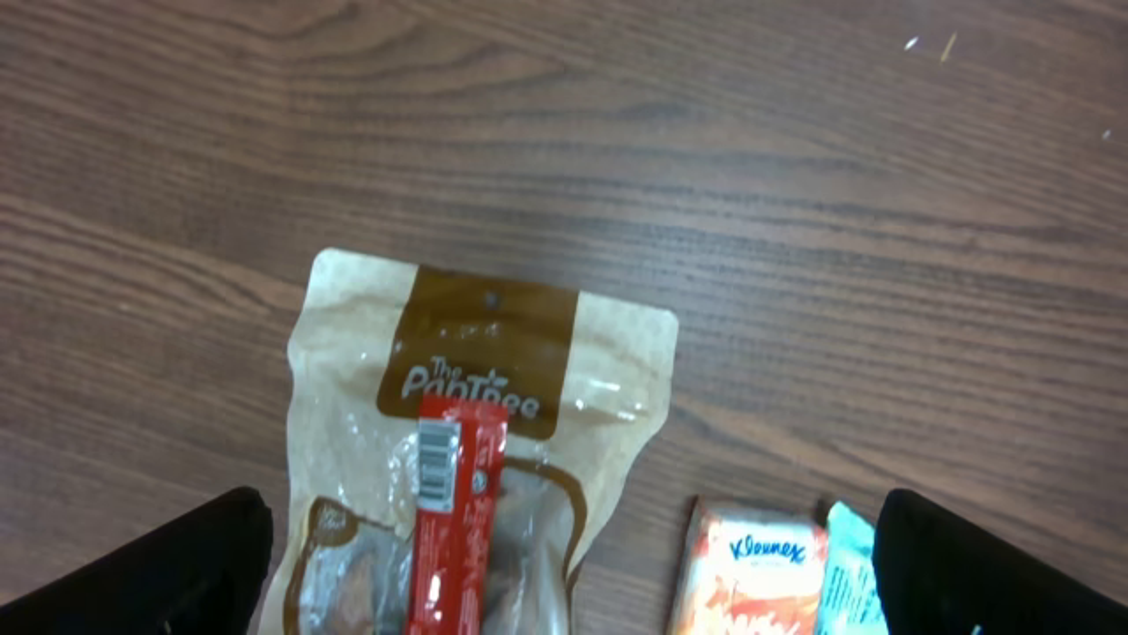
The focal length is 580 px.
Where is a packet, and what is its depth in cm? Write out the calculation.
Pixel: (753, 561)
Edge pixels: (682, 565), (820, 588)
Size in pixels = √((820 - 682)² + (588 - 565)²) = 140 px
Physical size ≈ 5.4 cm
Distance from the camera = focal length × physical size / size in pixels = 580 × 5.4 / 140 = 22.4 cm
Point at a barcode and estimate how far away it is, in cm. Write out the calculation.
Pixel: (441, 433)
Edge pixels: (438, 420), (438, 510)
Size in pixels = 510 - 420 = 90 px
Physical size ≈ 3.3 cm
Distance from the camera = focal length × physical size / size in pixels = 580 × 3.3 / 90 = 21.3 cm
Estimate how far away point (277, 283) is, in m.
0.242
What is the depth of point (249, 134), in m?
0.241
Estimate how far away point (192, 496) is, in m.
0.243
